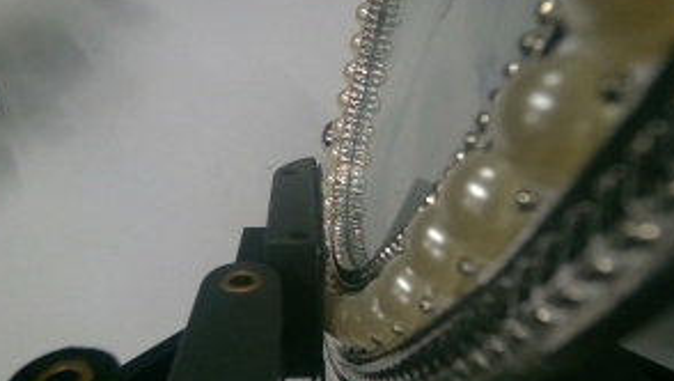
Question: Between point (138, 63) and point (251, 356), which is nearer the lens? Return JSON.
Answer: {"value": "point (251, 356)"}

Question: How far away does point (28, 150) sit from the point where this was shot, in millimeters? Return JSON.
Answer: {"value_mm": 199}

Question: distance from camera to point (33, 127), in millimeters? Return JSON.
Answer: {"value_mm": 208}

